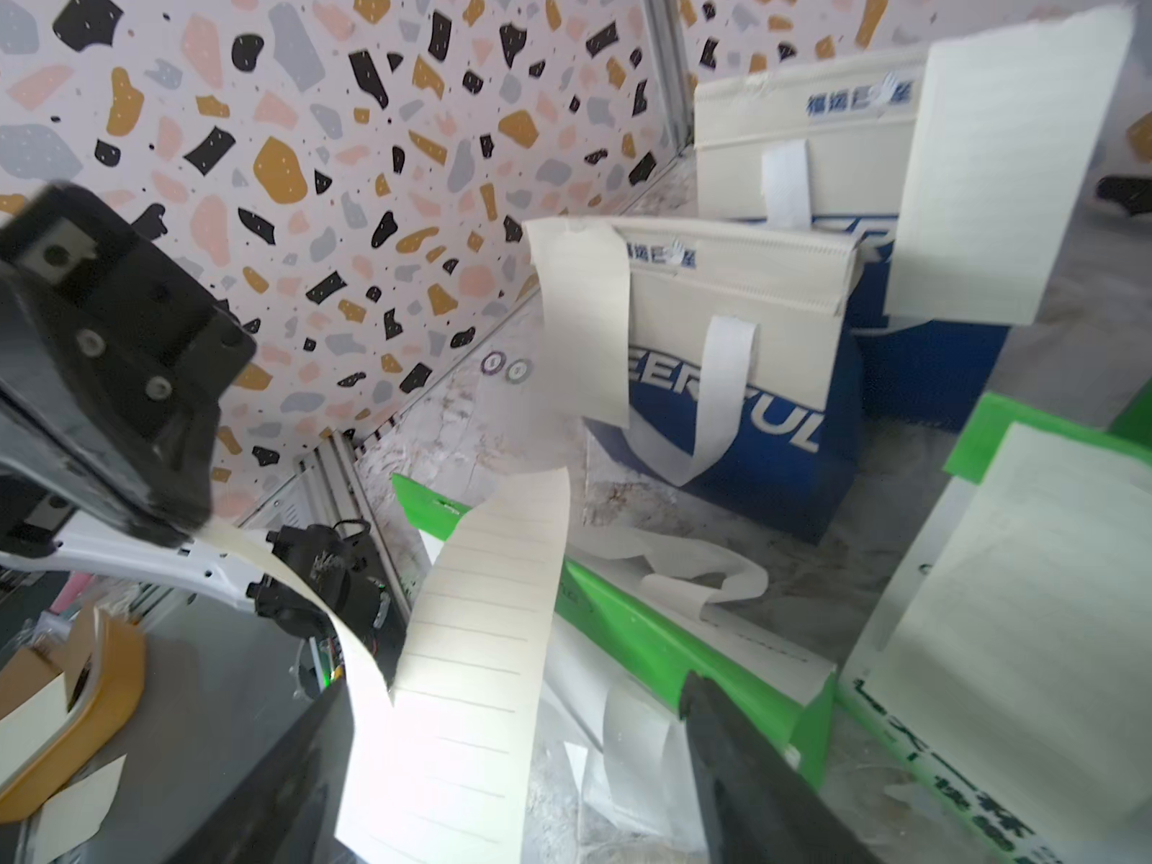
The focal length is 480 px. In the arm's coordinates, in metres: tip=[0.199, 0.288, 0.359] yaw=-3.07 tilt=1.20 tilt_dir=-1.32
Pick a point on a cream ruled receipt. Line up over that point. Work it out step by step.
Cream ruled receipt: at (470, 670)
Going straight down, the gripper lands at: (654, 779)
Gap right in the image ≈ -0.038 m
Gap up in the image ≈ 0.021 m
Image right, in the arm's axes = (cos(yaw), sin(yaw)) = (cos(-3.07), sin(-3.07)) = (-0.997, -0.072)
Image up, in the arm's axes = (-sin(yaw), cos(yaw)) = (0.072, -0.997)
Move = gap right · image right + gap up · image up = -0.038 · (-0.997, -0.072) + 0.021 · (0.072, -0.997) = (0.039, -0.018) m
Goal = tip + move = (0.199, 0.288) + (0.039, -0.018) = (0.238, 0.270) m
Distance to move = √(0.039² + (-0.018)²) = 0.043 m
Lined up before the move (within 0.02 m)? 0.043 ≥ 0.02, so no
